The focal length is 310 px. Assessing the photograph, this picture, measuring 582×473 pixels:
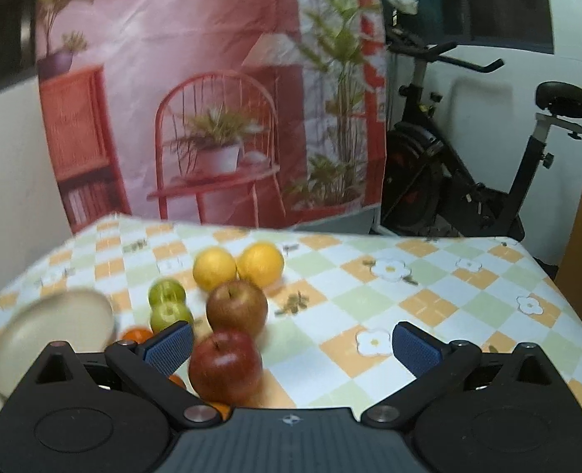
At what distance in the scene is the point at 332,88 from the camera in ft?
3.517

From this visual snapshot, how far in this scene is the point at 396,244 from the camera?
0.481m

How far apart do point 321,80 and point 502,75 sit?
819 mm

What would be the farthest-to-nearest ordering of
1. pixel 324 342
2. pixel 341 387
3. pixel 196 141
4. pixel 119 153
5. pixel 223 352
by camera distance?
pixel 196 141
pixel 119 153
pixel 324 342
pixel 341 387
pixel 223 352

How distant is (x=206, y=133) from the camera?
0.924m

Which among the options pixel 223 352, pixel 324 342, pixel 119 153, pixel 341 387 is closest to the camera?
pixel 223 352

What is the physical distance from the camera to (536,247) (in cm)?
105.9

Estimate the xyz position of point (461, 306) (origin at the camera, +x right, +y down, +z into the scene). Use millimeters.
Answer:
(206, 84, 330)

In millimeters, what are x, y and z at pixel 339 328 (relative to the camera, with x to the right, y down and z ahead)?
(52, 98, 322)

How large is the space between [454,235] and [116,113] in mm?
1464

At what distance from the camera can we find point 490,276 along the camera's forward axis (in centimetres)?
37.7

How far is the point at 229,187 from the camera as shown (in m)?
1.030

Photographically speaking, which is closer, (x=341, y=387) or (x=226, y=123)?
(x=341, y=387)

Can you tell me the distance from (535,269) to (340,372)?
0.368 m

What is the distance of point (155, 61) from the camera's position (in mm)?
754

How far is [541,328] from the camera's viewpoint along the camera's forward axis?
27.1 cm

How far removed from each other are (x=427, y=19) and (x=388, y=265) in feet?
5.621

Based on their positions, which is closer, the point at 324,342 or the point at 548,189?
the point at 324,342

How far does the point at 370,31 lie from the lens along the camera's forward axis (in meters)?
1.034

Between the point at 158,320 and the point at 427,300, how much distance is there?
0.309 m

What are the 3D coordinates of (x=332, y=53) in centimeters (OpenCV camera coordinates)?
(15.4, -68.0, 101.2)

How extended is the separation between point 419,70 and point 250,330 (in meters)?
1.272
